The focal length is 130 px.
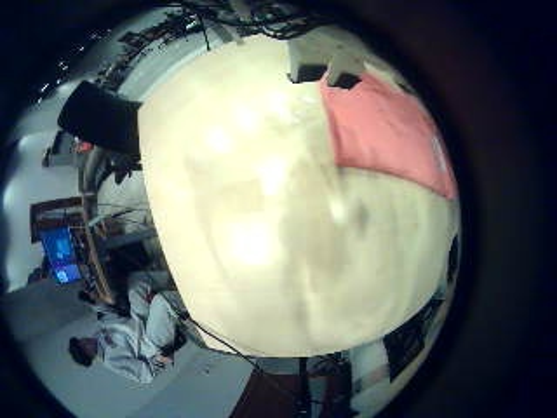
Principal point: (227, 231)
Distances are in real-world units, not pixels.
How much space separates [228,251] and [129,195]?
85.81 inches

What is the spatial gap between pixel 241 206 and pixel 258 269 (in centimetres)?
9.9

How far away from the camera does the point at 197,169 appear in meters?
0.206

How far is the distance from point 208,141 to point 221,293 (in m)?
0.271

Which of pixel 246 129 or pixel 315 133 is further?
pixel 246 129

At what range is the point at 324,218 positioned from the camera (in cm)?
14.2

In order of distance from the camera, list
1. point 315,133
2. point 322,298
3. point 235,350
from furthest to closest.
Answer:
point 235,350, point 322,298, point 315,133

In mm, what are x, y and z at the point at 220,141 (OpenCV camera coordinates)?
(-12, -142, 180)

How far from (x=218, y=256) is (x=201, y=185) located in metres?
0.125

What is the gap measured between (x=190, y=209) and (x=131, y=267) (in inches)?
72.76

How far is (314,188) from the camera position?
14.1 cm

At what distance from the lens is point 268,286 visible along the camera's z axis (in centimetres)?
19.1

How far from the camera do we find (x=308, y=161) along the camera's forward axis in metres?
0.134

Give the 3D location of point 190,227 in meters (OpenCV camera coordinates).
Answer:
(-0.068, -0.009, 0.234)

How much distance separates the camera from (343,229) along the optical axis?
13.3cm

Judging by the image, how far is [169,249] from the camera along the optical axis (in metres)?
0.273

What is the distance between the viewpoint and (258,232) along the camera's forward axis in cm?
18.3

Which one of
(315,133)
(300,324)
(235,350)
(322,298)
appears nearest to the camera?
(315,133)

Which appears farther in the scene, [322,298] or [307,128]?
[322,298]

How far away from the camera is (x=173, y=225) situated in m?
0.254

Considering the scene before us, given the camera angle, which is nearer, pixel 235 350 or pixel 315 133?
pixel 315 133

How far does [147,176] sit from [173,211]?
12.8cm

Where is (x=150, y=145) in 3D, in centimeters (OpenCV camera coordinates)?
(-18.7, -21.0, 25.0)
